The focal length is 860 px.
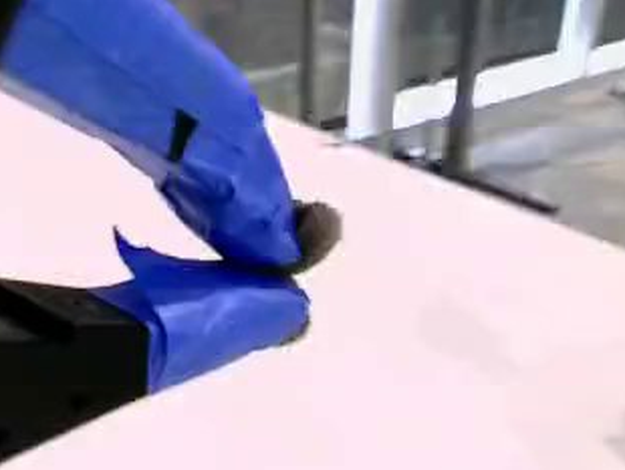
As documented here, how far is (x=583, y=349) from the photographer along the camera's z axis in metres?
0.370

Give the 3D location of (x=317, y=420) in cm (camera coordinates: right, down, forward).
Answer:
(0.2, 8.2, 34.3)

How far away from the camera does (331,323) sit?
0.399 m

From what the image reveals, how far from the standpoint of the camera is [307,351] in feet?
1.255

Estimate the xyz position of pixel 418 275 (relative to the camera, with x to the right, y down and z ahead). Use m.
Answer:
(0.054, 0.022, 0.433)

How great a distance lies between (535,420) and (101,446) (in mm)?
171

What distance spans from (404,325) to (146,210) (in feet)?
0.639

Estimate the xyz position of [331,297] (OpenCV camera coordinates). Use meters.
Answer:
(0.009, 0.034, 0.418)

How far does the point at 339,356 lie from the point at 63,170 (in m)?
0.278

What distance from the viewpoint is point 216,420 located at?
0.349 meters

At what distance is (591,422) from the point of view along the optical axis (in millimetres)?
330

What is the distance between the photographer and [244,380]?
0.370 m

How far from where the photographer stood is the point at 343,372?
1.210ft

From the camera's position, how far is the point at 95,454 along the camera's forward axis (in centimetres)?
34.0

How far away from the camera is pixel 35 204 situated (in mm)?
538

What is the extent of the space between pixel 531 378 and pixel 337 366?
0.274 feet

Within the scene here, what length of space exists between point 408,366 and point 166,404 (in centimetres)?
10.3
